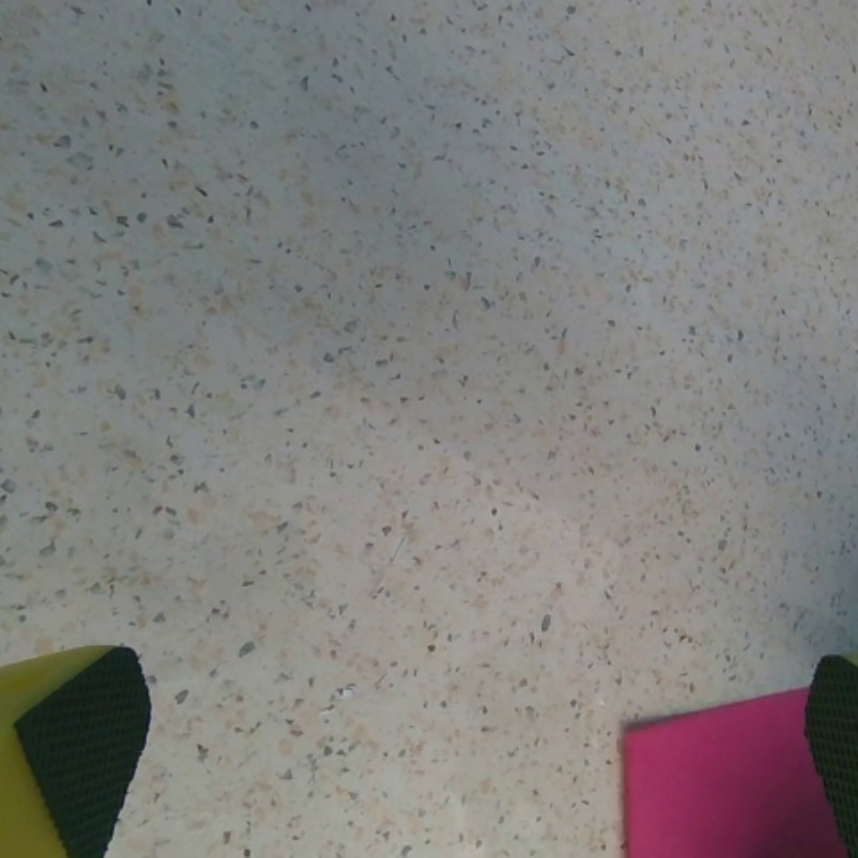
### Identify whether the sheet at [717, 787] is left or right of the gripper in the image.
right

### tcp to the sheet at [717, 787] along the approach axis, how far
10.4 centimeters

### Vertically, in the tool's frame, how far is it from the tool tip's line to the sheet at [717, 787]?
16.5 centimeters down

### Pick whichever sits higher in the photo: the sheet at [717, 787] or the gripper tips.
the gripper tips

